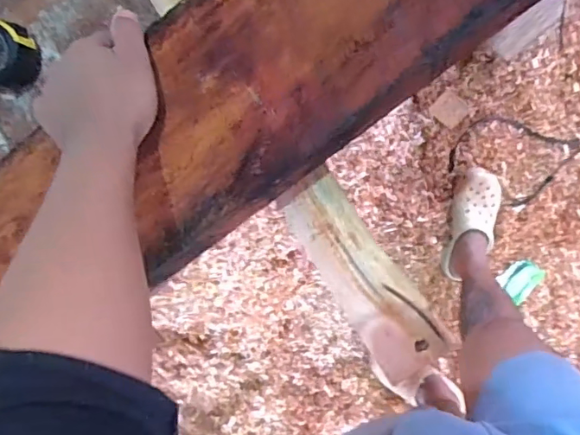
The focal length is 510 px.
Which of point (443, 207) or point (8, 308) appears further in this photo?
point (443, 207)

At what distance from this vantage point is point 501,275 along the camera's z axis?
115.3 centimetres

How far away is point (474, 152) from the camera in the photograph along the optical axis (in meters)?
1.160

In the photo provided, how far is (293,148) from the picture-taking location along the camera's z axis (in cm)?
42.3

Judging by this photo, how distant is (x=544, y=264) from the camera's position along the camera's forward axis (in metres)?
1.150

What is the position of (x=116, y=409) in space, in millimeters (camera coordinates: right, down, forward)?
(-81, 92, 251)

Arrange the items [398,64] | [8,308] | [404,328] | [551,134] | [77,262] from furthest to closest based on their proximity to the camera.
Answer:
1. [551,134]
2. [404,328]
3. [398,64]
4. [77,262]
5. [8,308]

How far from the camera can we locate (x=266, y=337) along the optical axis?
1233 mm

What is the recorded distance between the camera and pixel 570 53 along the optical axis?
1104 mm

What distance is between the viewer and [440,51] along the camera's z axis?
400 mm

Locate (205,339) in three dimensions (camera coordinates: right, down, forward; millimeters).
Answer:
(-193, 292, 1227)

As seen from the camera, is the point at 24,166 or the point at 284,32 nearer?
the point at 284,32

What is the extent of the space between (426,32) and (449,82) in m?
0.775

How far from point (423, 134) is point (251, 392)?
75.5cm

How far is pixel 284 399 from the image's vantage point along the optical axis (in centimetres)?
126.2

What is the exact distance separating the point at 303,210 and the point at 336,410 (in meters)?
0.906

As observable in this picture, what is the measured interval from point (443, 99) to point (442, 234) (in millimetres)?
308

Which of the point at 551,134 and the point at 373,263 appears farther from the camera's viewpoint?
the point at 551,134

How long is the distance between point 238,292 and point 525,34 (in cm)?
77.5

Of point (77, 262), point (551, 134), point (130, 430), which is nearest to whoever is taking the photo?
point (130, 430)

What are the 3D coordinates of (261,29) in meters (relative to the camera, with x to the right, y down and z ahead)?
(-0.020, -0.152, 0.426)

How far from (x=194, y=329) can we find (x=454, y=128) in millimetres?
758

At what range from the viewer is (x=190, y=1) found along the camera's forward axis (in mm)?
451
